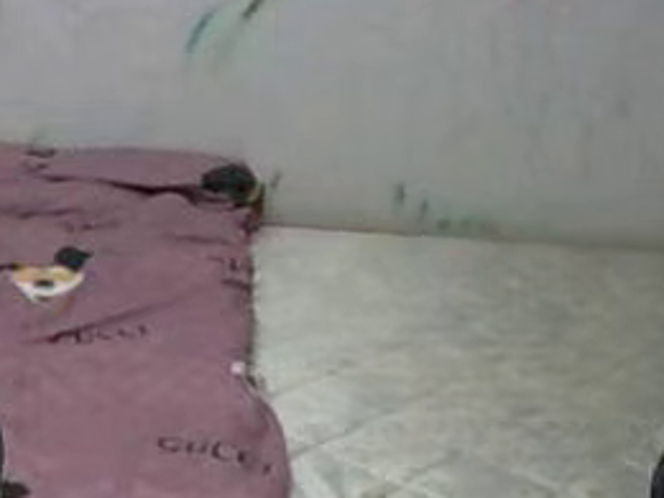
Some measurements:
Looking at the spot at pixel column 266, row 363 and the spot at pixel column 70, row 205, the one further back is the spot at pixel column 70, row 205.
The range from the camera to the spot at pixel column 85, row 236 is 122 cm.
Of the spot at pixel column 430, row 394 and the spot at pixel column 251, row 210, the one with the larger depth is the spot at pixel column 251, row 210.
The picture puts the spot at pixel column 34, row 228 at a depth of 123 cm.
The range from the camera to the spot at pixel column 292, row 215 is 150 cm.
